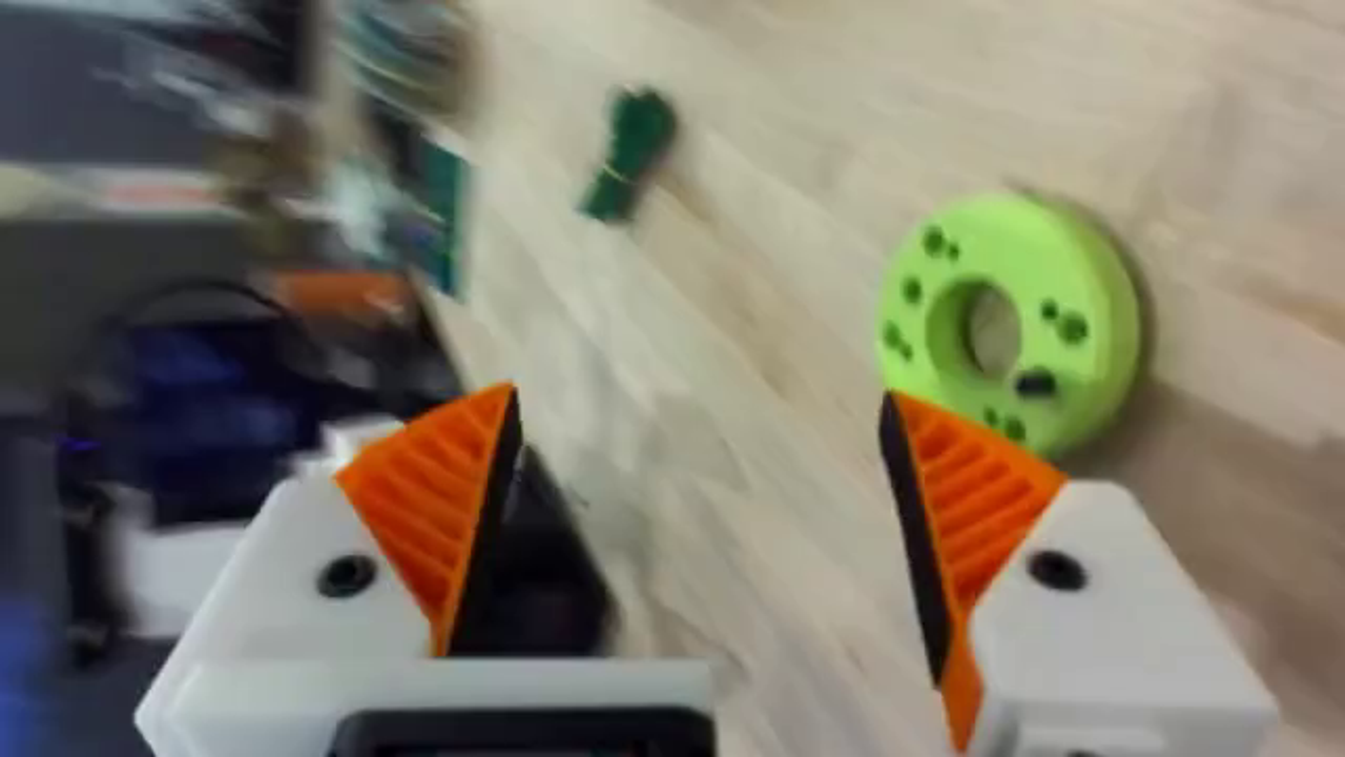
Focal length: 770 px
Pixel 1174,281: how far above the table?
It's 0.0in up.
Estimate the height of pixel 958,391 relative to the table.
It's 0.8in up.
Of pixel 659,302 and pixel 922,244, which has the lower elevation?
Pixel 659,302 is lower.
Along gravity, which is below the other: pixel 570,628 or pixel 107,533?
Pixel 570,628 is lower.
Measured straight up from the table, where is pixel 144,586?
Its height is 10.7in.
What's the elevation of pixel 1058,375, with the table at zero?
Its height is 0.8in.
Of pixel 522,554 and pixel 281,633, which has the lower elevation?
Pixel 522,554 is lower.
